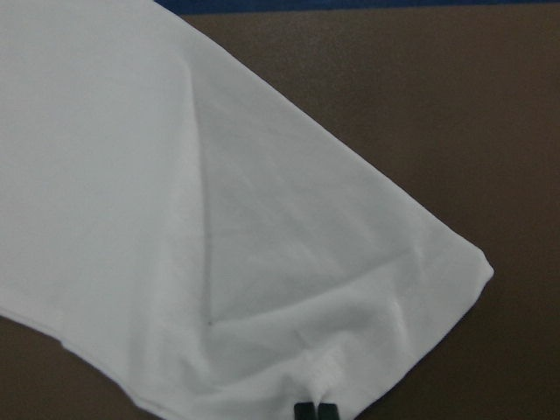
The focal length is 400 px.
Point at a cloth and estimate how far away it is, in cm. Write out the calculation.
Position in the image: (201, 242)
Edges: (78, 354), (280, 95)
Apparent size = √((280 − 78)² + (354 − 95)²) = 328 px
Actual size ≈ 14.0 cm
Distance = focal length × actual size ÷ apparent size = 400 × 14.0 ÷ 328 = 17.1 cm
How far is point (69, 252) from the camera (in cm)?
17.4
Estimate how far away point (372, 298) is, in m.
0.164
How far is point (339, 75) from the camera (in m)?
0.184
